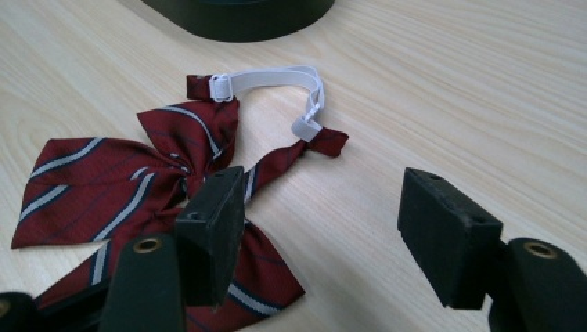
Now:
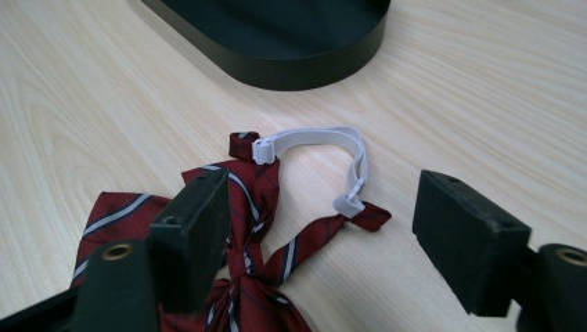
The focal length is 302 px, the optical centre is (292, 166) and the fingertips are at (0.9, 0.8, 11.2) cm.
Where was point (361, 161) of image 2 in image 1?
[318, 93]
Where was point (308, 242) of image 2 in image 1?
[267, 169]
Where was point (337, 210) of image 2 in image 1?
[295, 136]
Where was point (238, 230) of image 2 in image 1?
[197, 158]
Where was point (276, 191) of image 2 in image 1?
[234, 124]
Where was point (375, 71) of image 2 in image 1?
[331, 22]
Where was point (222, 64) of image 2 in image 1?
[177, 18]
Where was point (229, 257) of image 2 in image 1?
[187, 185]
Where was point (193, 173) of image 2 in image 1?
[148, 113]
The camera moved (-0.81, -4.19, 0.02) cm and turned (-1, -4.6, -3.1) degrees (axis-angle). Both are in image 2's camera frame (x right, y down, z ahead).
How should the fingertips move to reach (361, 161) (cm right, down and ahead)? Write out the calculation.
Match in image 1: (318, 93)
Lens distortion: small
With the camera's turn undone = (318, 93) rotated by (1, 4.6, 3.1) degrees = (347, 89)
Parallax in y = 89 - 161 = -72 px
Pixels from centre = 89 - 166 = -77 px
Depth = (focal length × move down - pixels from centre × move ahead) / parallax = (302 × (-4.19) - (-77) × 0.02) / (-72) = (-1265.38 - (-1.54)) / (-72) = -1263.84 / (-72) = 17.6 cm
Right of the camera = (x - centre x) × depth / focal length = (361 - 292) × 17.6 / 302 = 4.0 cm
Down from the camera = (y - centre y) × depth / focal length = (161 - 166) × 17.6 / 302 = -0.3 cm
From the fingertips = (right, down, depth) - fingertips = (4.0, -0.3, 17.6) - (0.9, 0.8, 11.2) = (3.1, -1.1, 6.4) cm
Between the fingers? no
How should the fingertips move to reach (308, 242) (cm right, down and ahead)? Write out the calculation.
Match in image 1: (267, 169)
Lens distortion: small
With the camera's turn undone = (267, 169) rotated by (1, 4.6, 3.1) degrees = (291, 163)
Parallax in y = 163 - 242 = -79 px
Pixels from centre = 163 - 166 = -3 px
Depth = (focal length × move down - pixels from centre × move ahead) / parallax = (302 × (-4.19) - (-3) × 0.02) / (-79) = (-1265.38 - (-0.06)) / (-79) = -1265.32 / (-79) = 16.0 cm
Right of the camera = (x - centre x) × depth / focal length = (308 - 292) × 16.0 / 302 = 0.8 cm
Down from the camera = (y - centre y) × depth / focal length = (242 - 166) × 16.0 / 302 = 4.0 cm
From the fingertips = (right, down, depth) - fingertips = (0.8, 4.0, 16.0) - (0.9, 0.8, 11.2) = (-0.1, 3.2, 4.8) cm
Between the fingers? no
